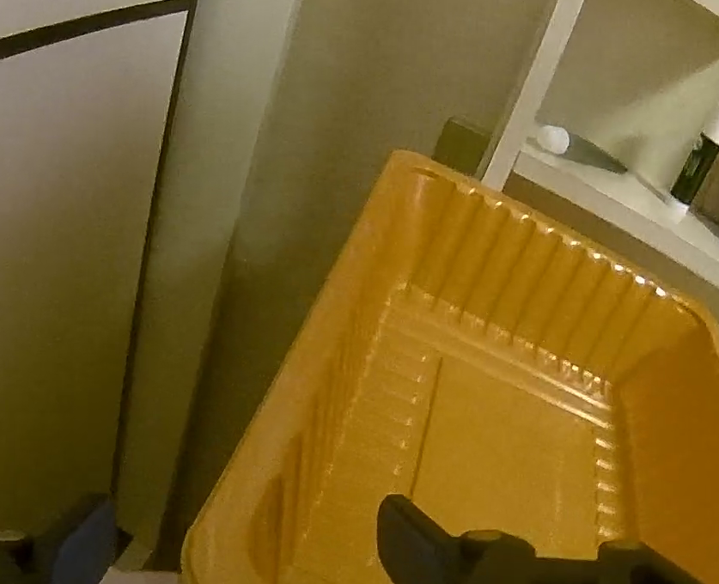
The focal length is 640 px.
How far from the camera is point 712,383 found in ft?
1.006

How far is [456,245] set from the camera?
0.356m

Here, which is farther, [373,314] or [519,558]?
[373,314]

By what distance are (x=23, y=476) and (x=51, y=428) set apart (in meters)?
0.050

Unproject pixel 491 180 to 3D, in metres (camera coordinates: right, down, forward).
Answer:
(0.076, -0.063, 0.356)

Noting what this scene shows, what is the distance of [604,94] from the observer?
1.323 feet

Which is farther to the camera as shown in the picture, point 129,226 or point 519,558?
point 129,226

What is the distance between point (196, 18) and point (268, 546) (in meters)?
0.364

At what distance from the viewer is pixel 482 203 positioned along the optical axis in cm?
34.6

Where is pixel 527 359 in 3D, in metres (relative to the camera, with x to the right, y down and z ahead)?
(0.097, 0.037, 0.358)

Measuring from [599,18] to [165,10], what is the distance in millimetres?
281

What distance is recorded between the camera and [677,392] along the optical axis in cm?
32.7

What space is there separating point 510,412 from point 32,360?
1.068 ft

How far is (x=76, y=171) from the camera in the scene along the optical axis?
0.367 metres

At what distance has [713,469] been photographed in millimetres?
269

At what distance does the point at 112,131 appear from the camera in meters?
0.384

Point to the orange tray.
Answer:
(508, 425)

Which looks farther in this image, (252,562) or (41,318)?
(41,318)
